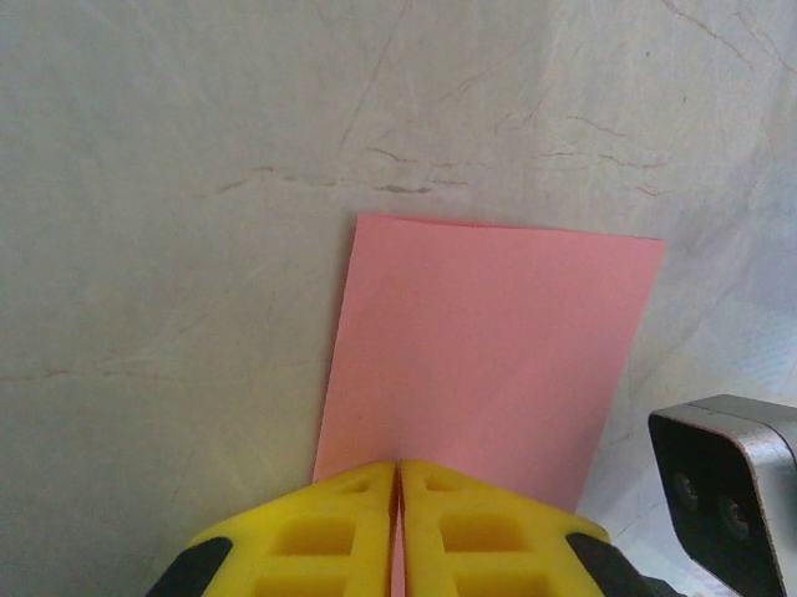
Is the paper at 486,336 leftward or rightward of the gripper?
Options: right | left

right

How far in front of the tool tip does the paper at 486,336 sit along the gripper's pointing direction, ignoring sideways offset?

1.4cm

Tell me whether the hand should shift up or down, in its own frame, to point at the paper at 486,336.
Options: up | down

up

